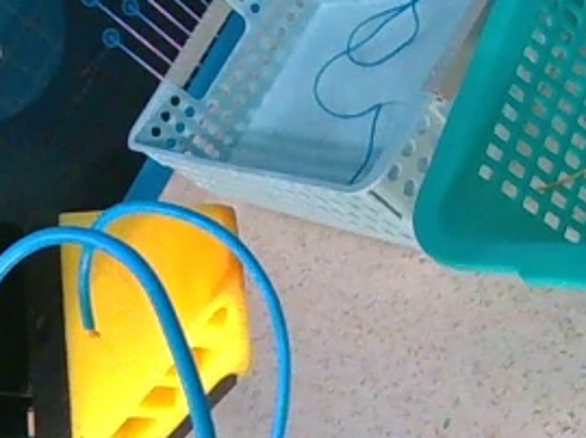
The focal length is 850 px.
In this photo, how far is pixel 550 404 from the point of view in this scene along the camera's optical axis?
396 mm

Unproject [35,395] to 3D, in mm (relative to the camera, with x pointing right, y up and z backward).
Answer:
(-60, -41, -193)

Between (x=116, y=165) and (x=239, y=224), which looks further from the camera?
(x=116, y=165)

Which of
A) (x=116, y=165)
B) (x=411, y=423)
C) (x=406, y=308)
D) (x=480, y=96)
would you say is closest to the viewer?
(x=480, y=96)

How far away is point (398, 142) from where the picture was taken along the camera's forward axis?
434 mm

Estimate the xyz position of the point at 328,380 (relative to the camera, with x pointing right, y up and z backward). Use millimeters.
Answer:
(20, -94, -497)

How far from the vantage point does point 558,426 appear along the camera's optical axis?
1.272ft

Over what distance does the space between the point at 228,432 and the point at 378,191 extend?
194mm

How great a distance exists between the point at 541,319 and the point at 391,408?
0.09m

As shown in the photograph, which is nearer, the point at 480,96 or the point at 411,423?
the point at 480,96

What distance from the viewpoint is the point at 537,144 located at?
1.276 ft

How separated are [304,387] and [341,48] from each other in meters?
0.29

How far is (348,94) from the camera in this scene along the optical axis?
2.064ft

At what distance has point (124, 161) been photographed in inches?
32.38

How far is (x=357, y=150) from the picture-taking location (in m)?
0.59

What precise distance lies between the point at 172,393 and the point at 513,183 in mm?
244

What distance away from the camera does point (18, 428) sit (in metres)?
0.20
